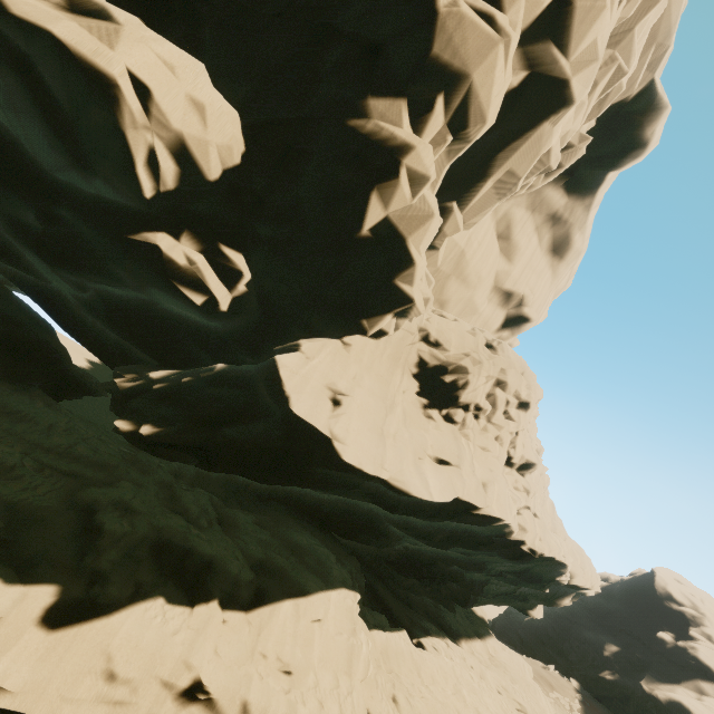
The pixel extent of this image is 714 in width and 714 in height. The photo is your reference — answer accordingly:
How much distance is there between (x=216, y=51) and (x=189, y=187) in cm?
415

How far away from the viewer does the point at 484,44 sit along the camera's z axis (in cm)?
1039

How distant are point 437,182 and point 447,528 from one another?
14327mm

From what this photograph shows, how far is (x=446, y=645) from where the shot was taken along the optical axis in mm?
20859

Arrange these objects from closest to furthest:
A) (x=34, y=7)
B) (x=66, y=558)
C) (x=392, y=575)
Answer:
(x=34, y=7), (x=66, y=558), (x=392, y=575)

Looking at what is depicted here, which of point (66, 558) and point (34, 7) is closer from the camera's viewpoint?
point (34, 7)

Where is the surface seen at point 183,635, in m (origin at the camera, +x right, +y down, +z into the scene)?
(-4.12, 6.62, 8.48)

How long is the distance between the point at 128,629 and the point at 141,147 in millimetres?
10945

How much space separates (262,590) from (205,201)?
11984 mm

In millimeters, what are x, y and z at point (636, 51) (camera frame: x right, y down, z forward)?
(12831, -14009, 16391)

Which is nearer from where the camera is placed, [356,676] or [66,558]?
[66,558]

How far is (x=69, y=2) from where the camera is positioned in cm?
752

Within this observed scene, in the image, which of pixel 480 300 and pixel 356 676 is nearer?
pixel 356 676

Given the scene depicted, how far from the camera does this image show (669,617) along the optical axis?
1964 inches

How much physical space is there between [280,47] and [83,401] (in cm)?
5585

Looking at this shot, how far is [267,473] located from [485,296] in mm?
19780

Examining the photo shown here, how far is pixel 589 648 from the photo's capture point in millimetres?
48250

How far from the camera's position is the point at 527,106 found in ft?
43.8

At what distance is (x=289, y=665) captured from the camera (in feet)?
30.4

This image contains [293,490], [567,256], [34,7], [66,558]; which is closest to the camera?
[34,7]

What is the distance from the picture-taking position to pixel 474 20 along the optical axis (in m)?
9.93

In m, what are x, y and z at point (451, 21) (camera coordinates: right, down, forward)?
(2.57, -9.16, 9.75)

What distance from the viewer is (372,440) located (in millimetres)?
9523
